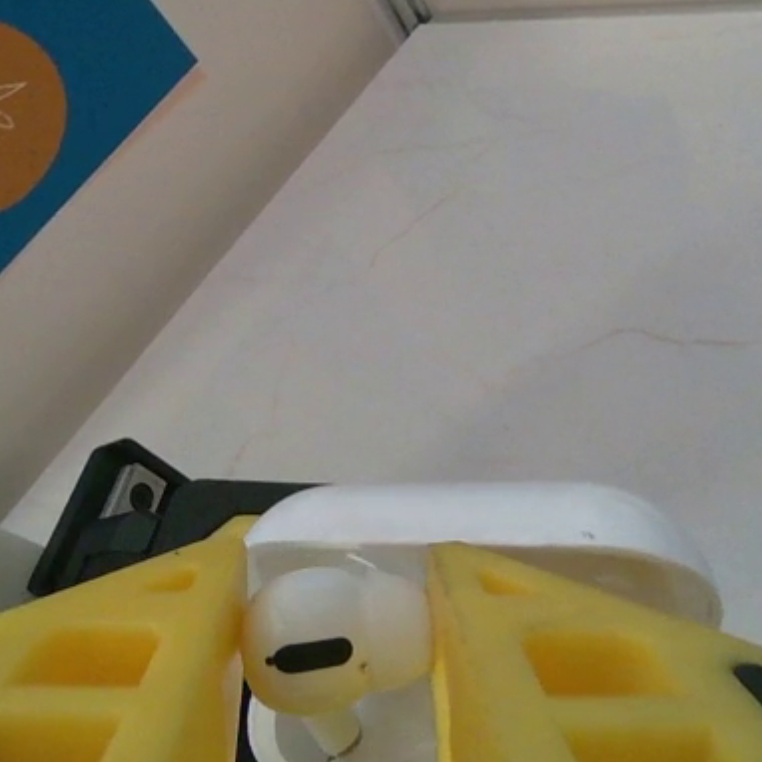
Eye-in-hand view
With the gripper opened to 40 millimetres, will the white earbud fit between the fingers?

yes

